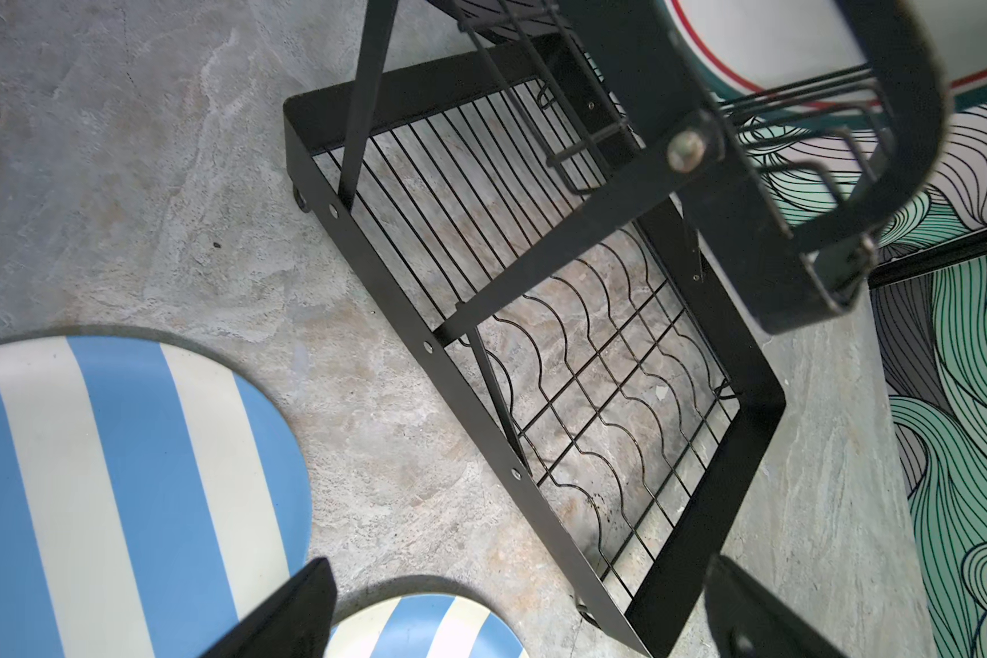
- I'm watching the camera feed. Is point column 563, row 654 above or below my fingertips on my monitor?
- below
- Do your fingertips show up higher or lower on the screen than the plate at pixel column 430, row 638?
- higher
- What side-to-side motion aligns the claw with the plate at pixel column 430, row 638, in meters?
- 0.060 m left
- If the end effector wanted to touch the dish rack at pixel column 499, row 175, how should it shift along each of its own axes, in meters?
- 0.019 m left / 0.062 m up / 0.317 m forward
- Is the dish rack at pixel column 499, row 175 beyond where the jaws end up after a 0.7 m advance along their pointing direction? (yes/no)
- no
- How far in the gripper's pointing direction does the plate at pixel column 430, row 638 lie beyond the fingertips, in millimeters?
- approx. 85 mm
